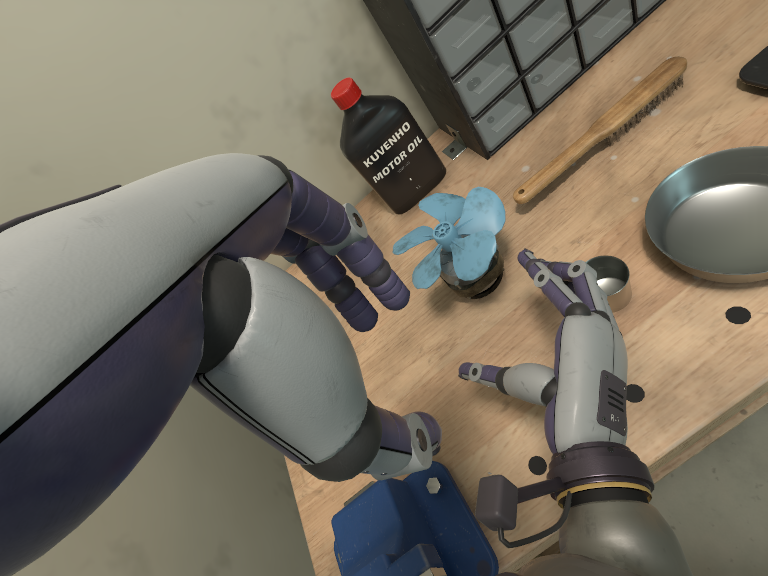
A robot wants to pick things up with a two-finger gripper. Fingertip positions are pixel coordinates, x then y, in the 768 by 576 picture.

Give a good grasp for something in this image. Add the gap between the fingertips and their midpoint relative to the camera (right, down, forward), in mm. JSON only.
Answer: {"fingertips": [[583, 131], [625, 152]], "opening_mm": 76, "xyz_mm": [296, -197, 554]}

